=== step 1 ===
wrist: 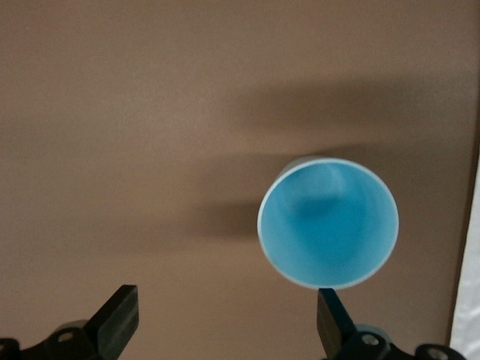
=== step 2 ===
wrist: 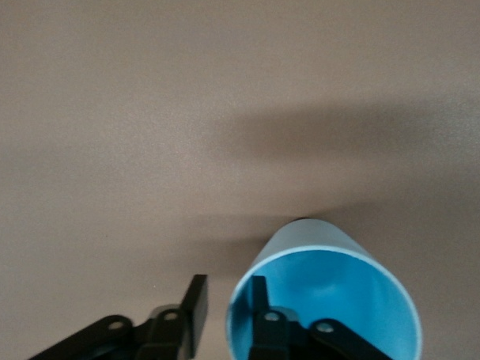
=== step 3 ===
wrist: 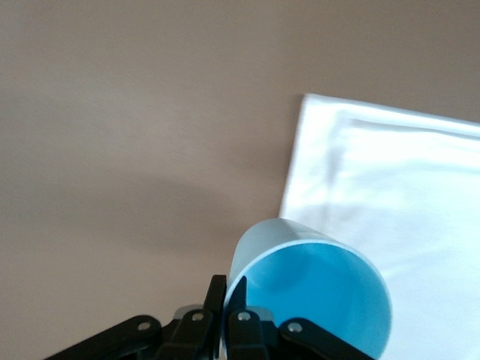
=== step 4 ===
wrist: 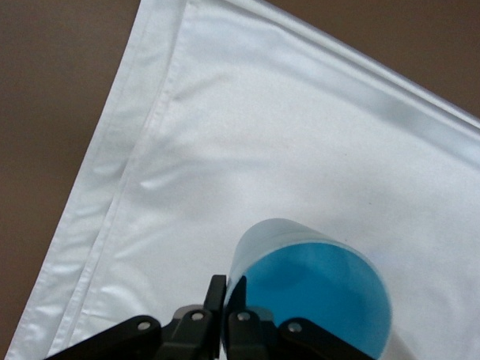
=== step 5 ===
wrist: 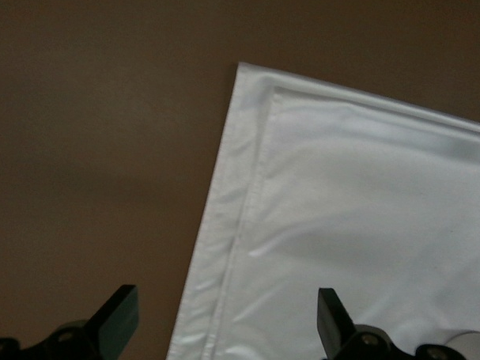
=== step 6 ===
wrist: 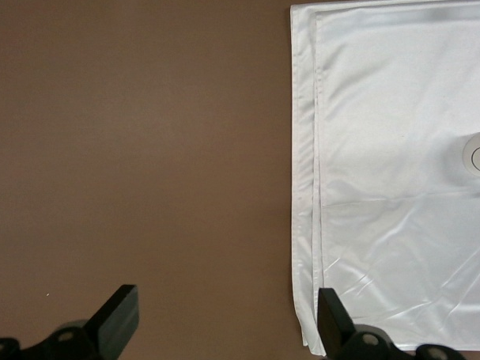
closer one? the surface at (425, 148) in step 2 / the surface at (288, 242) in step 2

the surface at (288, 242) in step 2

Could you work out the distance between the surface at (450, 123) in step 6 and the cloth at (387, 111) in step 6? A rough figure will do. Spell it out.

thirteen centimetres

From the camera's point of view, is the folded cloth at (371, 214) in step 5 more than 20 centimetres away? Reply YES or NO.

YES

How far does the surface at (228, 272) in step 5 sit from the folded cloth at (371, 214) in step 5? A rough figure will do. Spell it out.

eighteen centimetres

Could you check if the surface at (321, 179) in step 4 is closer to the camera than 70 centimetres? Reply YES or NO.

YES

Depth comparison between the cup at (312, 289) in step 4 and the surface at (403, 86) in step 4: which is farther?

the surface at (403, 86) in step 4

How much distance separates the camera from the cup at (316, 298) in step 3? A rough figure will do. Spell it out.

twenty centimetres

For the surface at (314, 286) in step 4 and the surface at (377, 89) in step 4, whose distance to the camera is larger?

the surface at (377, 89) in step 4

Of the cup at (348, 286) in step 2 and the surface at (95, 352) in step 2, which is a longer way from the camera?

the cup at (348, 286) in step 2

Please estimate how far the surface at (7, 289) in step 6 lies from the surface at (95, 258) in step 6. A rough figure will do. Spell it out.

twenty centimetres

